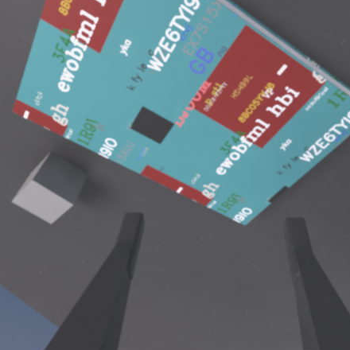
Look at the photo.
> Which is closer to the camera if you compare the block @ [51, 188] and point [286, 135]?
point [286, 135]
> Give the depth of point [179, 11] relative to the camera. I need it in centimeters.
approx. 19.0 centimeters
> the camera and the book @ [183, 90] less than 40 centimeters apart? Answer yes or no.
yes
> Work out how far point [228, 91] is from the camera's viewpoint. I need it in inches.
approx. 8.6 inches
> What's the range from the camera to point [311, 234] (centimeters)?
approx. 33.3 centimeters
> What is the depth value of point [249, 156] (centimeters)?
approx. 25.1 centimeters
